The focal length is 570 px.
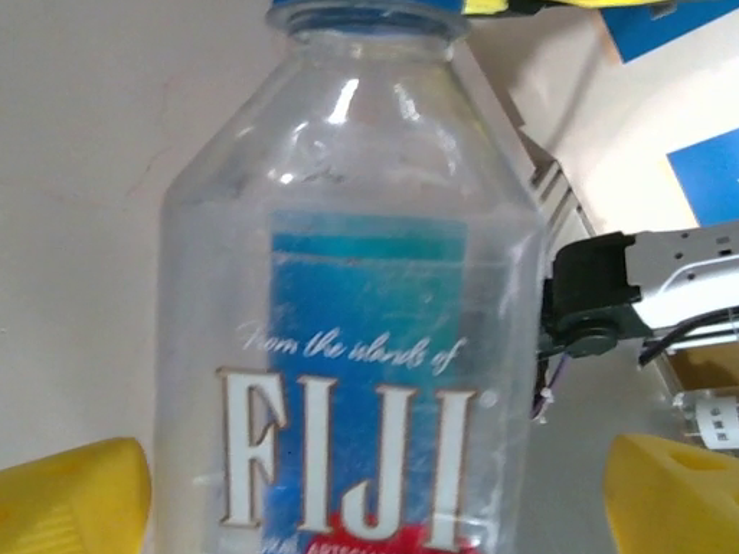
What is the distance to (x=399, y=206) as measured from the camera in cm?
7.2

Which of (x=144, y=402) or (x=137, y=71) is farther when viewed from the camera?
(x=137, y=71)

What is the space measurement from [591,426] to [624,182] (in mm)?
316

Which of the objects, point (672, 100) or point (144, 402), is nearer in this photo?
point (144, 402)

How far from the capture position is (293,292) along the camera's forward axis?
7.4cm

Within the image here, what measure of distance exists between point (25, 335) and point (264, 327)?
244mm

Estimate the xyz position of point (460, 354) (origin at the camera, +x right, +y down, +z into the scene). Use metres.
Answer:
(0.012, 0.010, 0.075)

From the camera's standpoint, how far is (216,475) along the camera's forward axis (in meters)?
0.083

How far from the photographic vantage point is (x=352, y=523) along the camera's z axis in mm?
80

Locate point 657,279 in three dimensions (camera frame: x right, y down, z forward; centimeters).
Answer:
(20.7, 0.2, 40.7)

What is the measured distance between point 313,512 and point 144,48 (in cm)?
34.9

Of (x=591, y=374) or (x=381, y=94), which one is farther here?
(x=591, y=374)

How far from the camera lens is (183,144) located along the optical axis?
354 millimetres

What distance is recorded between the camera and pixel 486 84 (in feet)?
2.186

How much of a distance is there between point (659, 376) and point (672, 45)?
464 millimetres

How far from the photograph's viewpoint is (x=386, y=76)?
79 mm

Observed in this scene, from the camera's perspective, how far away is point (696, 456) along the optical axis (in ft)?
0.271

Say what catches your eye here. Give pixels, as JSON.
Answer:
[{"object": "clear blue-capped plastic Fiji bottle", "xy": [353, 343]}]
